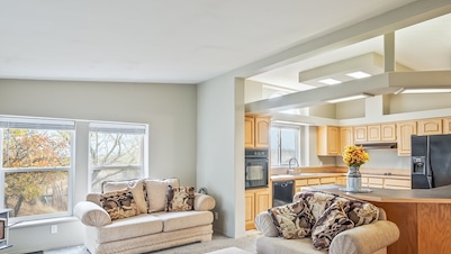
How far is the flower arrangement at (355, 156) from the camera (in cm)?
345.3
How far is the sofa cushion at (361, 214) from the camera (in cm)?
284.6
